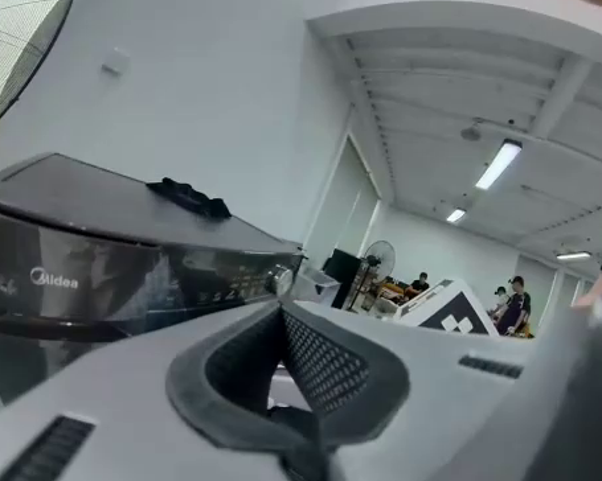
Query: how far away is the spot at pixel (387,49) from the camera in this shot
Tell me briefly.
Result: That's 1.24 m.
Query: Distance of the spot at pixel (379,126) from the lens? Tell me briefly.
Result: Around 2.55 m.
Query: Estimate how far from the lens the spot at pixel (265,263) is. Tell me briefly.
Result: It's about 0.38 m away.
Query: Give me the depth of the spot at pixel (447,95). Tell me briefly.
Result: Its depth is about 1.47 m.
Query: Given the spot at pixel (304,83) and the spot at pixel (352,130), return the one farther from the camera. Tell me briefly.
Result: The spot at pixel (352,130), it's more distant.
Query: Guess how far the spot at pixel (364,42) is from the lens. Tell me briefly.
Result: Roughly 1.26 m.
